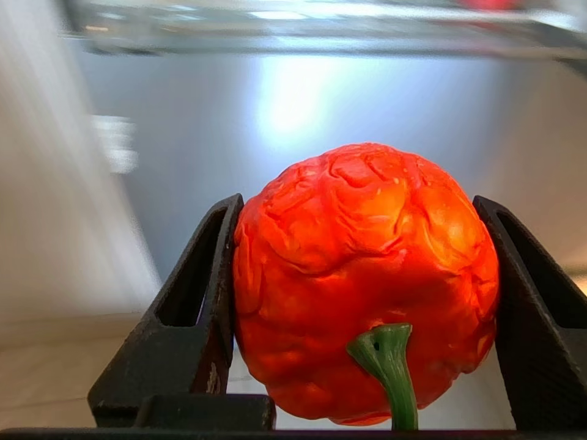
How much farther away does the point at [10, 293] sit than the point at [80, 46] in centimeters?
46.9
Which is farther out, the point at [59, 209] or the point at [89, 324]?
point at [89, 324]
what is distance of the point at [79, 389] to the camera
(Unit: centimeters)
95.9
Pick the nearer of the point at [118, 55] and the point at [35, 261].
point at [118, 55]
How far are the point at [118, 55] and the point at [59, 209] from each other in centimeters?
35.1
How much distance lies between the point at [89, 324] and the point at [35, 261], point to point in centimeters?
25.9
